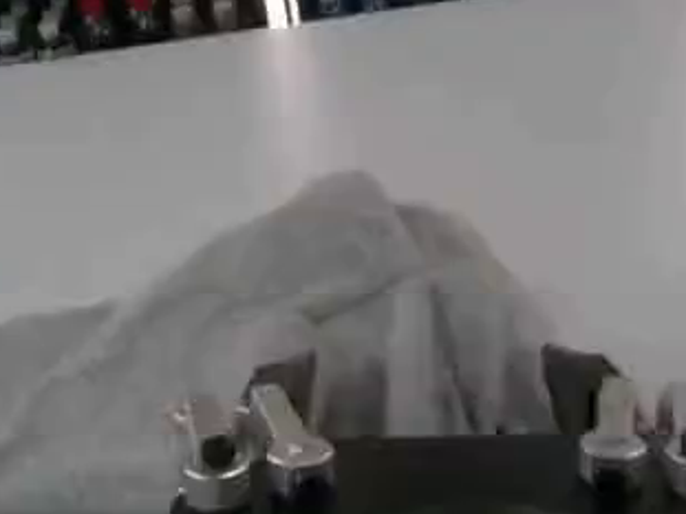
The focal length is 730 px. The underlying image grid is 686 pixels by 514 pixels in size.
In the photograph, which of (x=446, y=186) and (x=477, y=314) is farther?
(x=446, y=186)

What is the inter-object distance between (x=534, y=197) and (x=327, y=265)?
0.116 m

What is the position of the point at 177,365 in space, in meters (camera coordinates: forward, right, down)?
(0.256, -0.055, 0.036)

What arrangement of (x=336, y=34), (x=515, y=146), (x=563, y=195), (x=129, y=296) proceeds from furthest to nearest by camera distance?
(x=336, y=34) → (x=515, y=146) → (x=563, y=195) → (x=129, y=296)

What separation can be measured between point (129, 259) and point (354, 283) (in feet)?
0.383

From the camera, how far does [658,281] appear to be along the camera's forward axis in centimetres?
28.2

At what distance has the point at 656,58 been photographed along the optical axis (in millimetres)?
444

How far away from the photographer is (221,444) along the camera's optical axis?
0.449ft

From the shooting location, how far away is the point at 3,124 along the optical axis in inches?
17.96

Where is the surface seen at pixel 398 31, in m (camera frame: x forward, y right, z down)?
(0.517, 0.040, -0.162)

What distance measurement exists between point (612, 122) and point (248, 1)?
1.034 meters

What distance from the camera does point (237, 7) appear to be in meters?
1.277

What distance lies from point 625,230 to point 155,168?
24.0cm

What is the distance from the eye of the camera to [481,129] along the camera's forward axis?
39.3cm

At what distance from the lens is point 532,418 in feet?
0.760

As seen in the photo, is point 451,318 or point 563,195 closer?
point 451,318

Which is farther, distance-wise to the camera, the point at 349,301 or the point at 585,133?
the point at 585,133

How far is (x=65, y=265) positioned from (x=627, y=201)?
10.04 inches

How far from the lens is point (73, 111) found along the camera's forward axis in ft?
1.511

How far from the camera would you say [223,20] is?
1256mm

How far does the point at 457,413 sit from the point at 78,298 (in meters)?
0.171

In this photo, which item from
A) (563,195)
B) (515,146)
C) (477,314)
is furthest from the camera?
(515,146)

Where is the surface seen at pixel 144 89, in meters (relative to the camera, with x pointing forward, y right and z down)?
(0.478, -0.126, -0.108)
